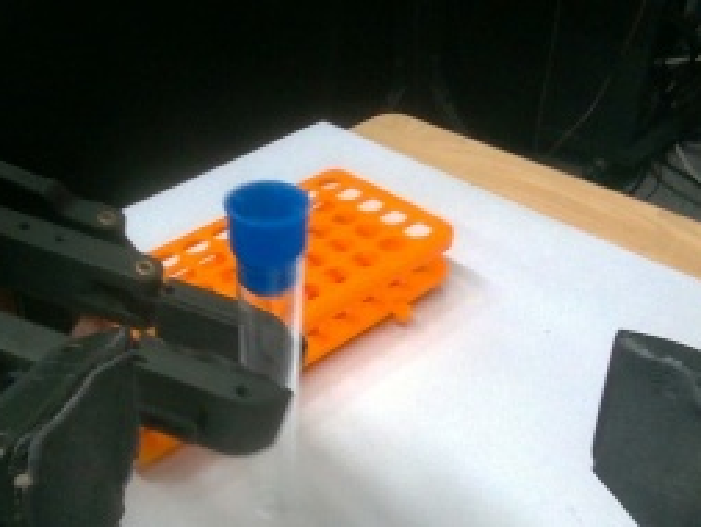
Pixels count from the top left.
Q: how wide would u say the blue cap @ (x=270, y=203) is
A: 1.4 centimeters
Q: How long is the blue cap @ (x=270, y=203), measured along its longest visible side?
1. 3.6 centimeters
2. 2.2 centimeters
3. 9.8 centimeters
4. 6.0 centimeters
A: 2.
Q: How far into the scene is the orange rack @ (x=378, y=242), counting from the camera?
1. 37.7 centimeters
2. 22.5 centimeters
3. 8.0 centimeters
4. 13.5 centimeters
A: 1.
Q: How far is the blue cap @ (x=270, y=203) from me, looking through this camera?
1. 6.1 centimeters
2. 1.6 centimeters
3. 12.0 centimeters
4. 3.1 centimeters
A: 3.
